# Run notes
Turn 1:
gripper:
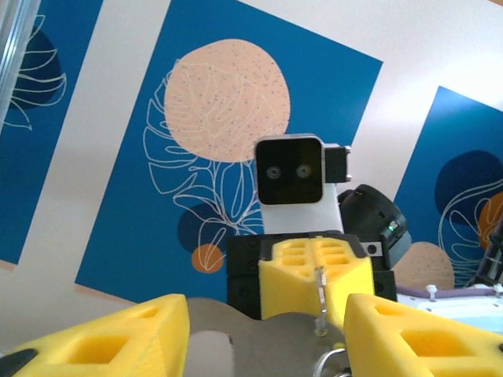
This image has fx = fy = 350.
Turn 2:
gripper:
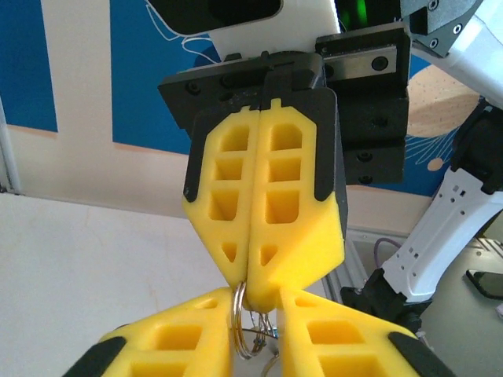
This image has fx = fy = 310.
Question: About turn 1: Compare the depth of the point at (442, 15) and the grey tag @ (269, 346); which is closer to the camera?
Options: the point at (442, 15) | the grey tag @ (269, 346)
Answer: the grey tag @ (269, 346)

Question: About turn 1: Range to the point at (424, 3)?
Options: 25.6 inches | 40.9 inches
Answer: 25.6 inches

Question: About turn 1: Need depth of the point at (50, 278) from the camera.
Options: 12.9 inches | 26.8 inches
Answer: 26.8 inches

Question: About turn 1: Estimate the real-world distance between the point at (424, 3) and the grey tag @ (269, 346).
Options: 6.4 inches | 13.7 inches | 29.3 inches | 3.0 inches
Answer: 29.3 inches

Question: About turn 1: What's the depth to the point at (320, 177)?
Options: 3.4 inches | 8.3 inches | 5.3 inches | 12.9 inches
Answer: 8.3 inches

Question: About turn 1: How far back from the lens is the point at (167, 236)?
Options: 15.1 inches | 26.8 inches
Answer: 26.8 inches

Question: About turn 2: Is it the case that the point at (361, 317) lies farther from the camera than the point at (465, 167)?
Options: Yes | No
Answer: No

